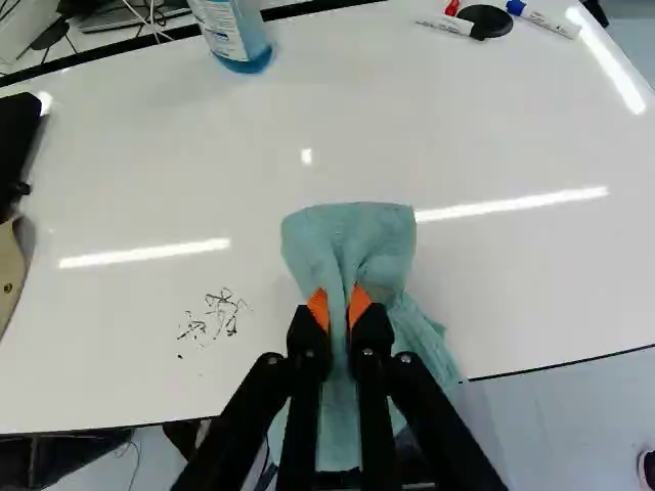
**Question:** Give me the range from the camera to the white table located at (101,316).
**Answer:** about 274 millimetres

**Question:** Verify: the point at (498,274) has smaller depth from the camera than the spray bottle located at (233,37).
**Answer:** yes

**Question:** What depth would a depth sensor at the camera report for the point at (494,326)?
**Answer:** about 240 millimetres

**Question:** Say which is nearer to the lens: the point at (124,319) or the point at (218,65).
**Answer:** the point at (124,319)

